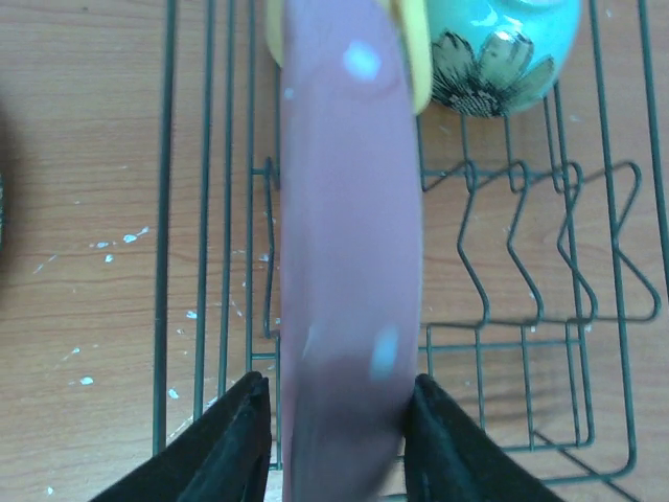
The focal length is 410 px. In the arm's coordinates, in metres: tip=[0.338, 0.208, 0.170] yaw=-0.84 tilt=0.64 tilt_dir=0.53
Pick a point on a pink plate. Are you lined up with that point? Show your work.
Pink plate: pixel (350, 263)
Where the gripper would land if lowered vertically: (340, 388)
Gap right in the picture: about 0.000 m
Gap up in the picture: about 0.028 m
Picture right, in the arm's axes = (cos(yaw), sin(yaw)) = (cos(-0.84), sin(-0.84)) = (0.667, -0.745)
Picture up, in the arm's axes = (-sin(yaw), cos(yaw)) = (0.745, 0.667)
Move = gap right * picture right + gap up * picture up = 0.000 * (0.667, -0.745) + 0.028 * (0.745, 0.667) = (0.021, 0.019) m
Target = tip + move = (0.338, 0.208) + (0.021, 0.019) = (0.359, 0.227) m
Length of the move = sqrt(0.021^2 + 0.019^2) = 0.028 m
Lined up (within 0.02 m)? 0.028 >= 0.02, so no
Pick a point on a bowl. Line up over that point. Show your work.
Bowl: pixel (502, 43)
Where the gripper would land if lowered vertically: (340, 388)
Gap right in the picture: about 0.104 m
Gap up in the picture: about 0.161 m
Picture right, in the arm's axes = (cos(yaw), sin(yaw)) = (cos(-0.84), sin(-0.84)) = (0.667, -0.745)
Picture up, in the arm's axes = (-sin(yaw), cos(yaw)) = (0.745, 0.667)
Move = gap right * picture right + gap up * picture up = 0.104 * (0.667, -0.745) + 0.161 * (0.745, 0.667) = (0.189, 0.030) m
Target = tip + move = (0.338, 0.208) + (0.189, 0.030) = (0.527, 0.238) m
Length of the move = sqrt(0.189^2 + 0.030^2) = 0.191 m
Already lined up (within 0.02 m)? 0.191 >= 0.02, so no
